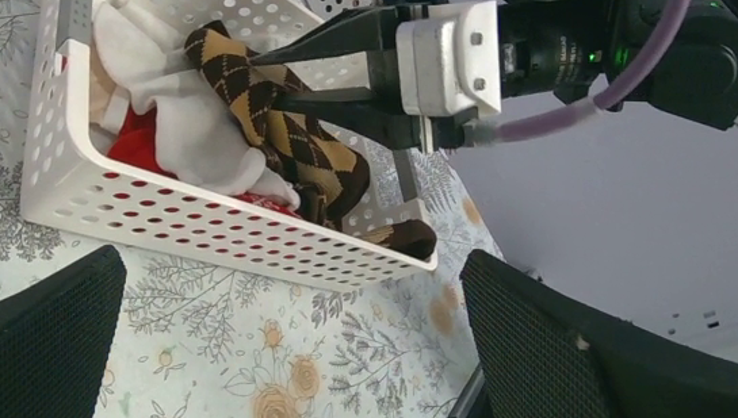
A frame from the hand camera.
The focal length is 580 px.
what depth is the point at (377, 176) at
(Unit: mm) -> 501 mm
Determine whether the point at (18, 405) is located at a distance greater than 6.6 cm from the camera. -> yes
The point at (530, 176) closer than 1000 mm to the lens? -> yes
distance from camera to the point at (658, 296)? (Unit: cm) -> 82.1 cm
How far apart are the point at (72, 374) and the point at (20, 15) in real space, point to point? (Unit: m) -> 0.314 m
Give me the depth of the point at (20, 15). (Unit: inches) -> 13.2 in
